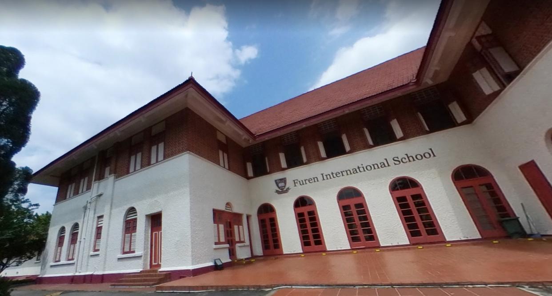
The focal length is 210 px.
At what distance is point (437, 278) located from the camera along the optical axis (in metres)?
3.21

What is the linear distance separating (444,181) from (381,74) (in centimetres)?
585

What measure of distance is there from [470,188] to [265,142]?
8.02 metres

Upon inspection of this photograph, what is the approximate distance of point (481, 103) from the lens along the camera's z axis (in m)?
6.63

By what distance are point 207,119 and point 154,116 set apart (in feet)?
6.53

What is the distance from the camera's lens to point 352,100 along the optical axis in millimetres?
8664

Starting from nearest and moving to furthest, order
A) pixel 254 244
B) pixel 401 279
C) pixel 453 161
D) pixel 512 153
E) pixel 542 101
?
pixel 401 279
pixel 542 101
pixel 512 153
pixel 453 161
pixel 254 244

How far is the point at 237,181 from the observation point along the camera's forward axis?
30.8 feet

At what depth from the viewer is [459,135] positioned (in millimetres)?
7254

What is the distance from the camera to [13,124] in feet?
18.1

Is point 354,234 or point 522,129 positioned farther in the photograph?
point 354,234

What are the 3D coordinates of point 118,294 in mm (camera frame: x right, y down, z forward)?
(-3990, 3715, 5211)

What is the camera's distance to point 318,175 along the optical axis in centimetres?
877

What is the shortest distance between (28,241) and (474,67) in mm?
20756

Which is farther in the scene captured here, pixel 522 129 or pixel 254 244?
pixel 254 244

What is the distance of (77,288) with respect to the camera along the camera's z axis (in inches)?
268

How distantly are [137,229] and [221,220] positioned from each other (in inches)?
110

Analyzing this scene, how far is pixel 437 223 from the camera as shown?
22.3ft

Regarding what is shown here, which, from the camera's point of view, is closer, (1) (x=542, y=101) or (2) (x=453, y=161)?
(1) (x=542, y=101)

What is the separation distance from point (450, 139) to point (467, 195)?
195 centimetres

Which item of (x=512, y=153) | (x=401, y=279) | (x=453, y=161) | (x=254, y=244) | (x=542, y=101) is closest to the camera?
(x=401, y=279)

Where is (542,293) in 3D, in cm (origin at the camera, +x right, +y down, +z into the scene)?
(308, 169, 239)

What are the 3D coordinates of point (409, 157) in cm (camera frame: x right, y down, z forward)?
(494, 36, 763)
